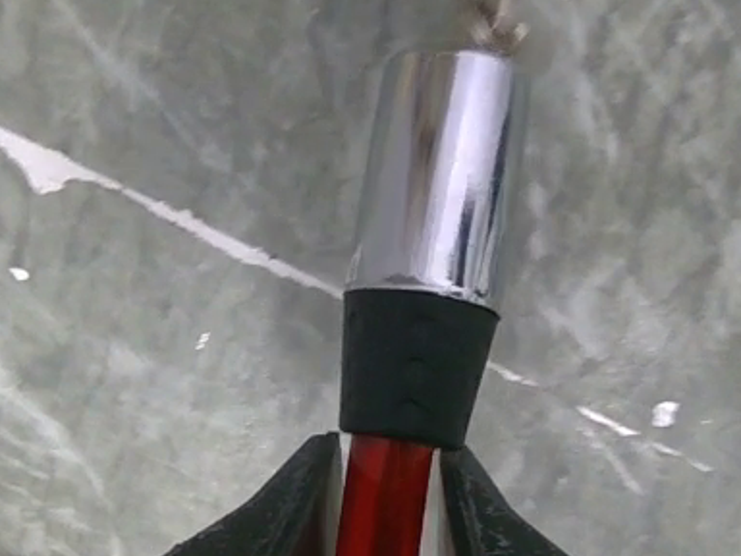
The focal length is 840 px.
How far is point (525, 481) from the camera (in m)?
0.220
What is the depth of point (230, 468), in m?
0.213
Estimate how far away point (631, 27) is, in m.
0.188
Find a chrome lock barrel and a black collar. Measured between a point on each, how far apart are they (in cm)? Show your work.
Chrome lock barrel: pixel (439, 170), depth ≈ 12.5 cm
Black collar: pixel (413, 365), depth ≈ 12.3 cm
Offset across the image ≈ 3.0 cm
Depth offset = 12.5 - 12.3 = 0.2 cm
Straight-line distance = √(offset across the image² + depth offset²) = √(3.0² + 0.2²) = 3.0 cm
